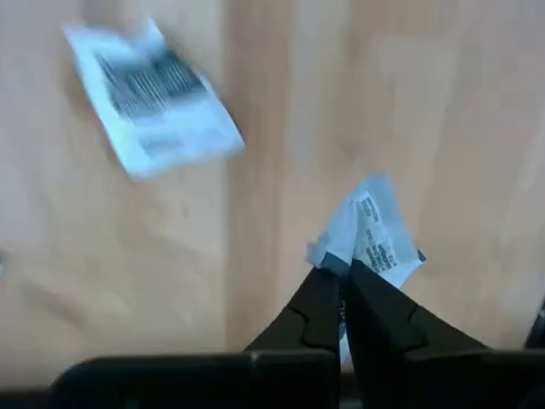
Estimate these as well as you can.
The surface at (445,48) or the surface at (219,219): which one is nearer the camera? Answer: The surface at (445,48).
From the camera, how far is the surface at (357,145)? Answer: 15.3 centimeters.
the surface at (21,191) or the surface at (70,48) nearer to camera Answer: The surface at (70,48).
